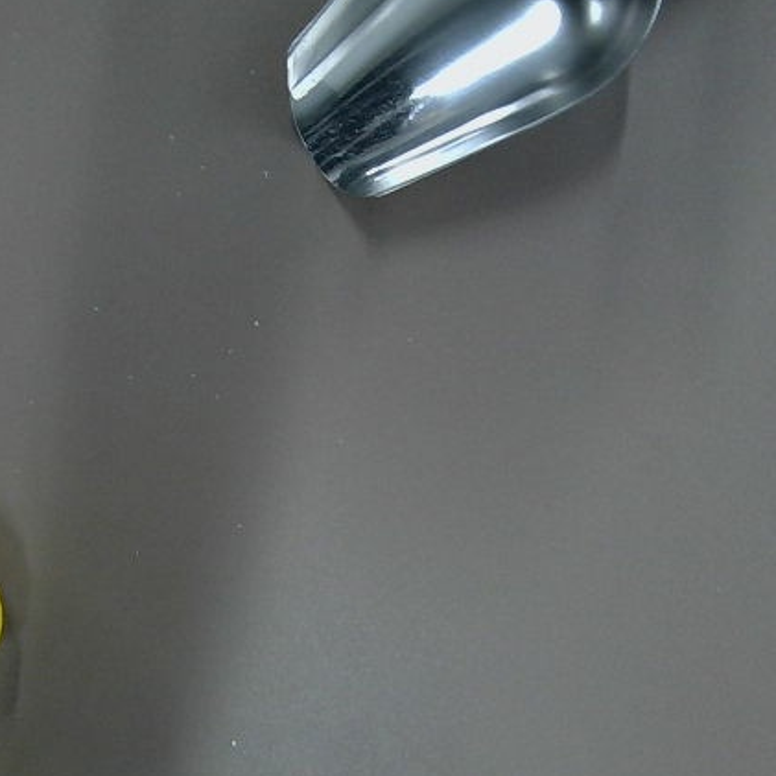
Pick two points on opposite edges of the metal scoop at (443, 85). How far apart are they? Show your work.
Physical span ~ 11.8 cm
Edge pixels: (290, 85), (603, 85)
Apparent span = 603 - 290 = 313 px
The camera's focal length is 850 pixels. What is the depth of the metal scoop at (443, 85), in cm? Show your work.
Distance from the camera = focal length * physical span / apparent span = 850 * 11.8 / 313 = 32.0 cm
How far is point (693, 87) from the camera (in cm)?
33.8
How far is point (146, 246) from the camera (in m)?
0.36
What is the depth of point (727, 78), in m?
0.34
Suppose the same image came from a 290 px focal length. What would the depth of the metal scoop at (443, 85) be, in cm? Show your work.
Distance from the camera = focal length * physical span / apparent span = 290 * 11.8 / 313 = 10.9 cm
